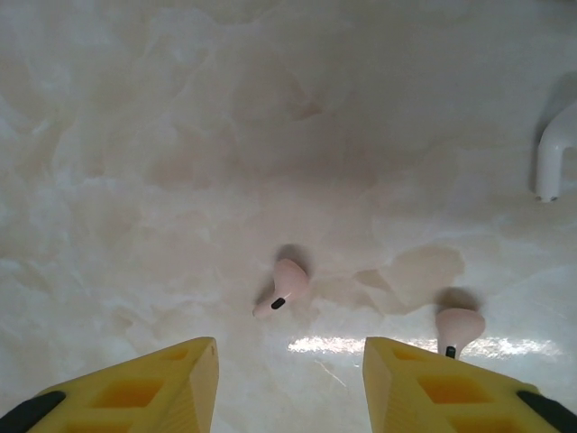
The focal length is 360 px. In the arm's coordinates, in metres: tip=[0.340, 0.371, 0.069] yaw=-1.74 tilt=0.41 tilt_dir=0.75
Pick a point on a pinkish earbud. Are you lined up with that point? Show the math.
Pinkish earbud: pixel (283, 289)
Going straight down, the gripper lands at: (335, 279)
Error right in the picture ≈ -0.018 m
Error up in the picture ≈ -0.002 m
Picture right, in the arm's axes = (cos(yaw), sin(yaw)) = (cos(-1.74), sin(-1.74)) = (-0.168, -0.986)
Picture up, in the arm's axes = (-sin(yaw), cos(yaw)) = (0.986, -0.168)
Move = error right × picture right + error up × picture up = -0.018 × (-0.168, -0.986) + (-0.002) × (0.986, -0.168) = (0.001, 0.018) m
New position = tip + move = (0.340, 0.371) + (0.001, 0.018) = (0.341, 0.389) m
Length of the move = √(0.001² + 0.018²) = 0.018 m
Lined up (within 0.02 m)? 0.018 < 0.02, so yes
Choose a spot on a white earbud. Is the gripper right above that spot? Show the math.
White earbud: pixel (552, 162)
Going straight down, the gripper lands at: (335, 279)
Error right in the picture ≈ 0.069 m
Error up in the picture ≈ 0.049 m
Picture right, in the arm's axes = (cos(yaw), sin(yaw)) = (cos(-1.74), sin(-1.74)) = (-0.168, -0.986)
Picture up, in the arm's axes = (-sin(yaw), cos(yaw)) = (0.986, -0.168)
Move = error right × picture right + error up × picture up = 0.069 × (-0.168, -0.986) + 0.049 × (0.986, -0.168) = (0.037, -0.076) m
New position = tip + move = (0.340, 0.371) + (0.037, -0.076) = (0.377, 0.295) m
Length of the move = √(0.037² + (-0.076)²) = 0.085 m
Lined up (within 0.02 m)? 0.085 ≥ 0.02, so no
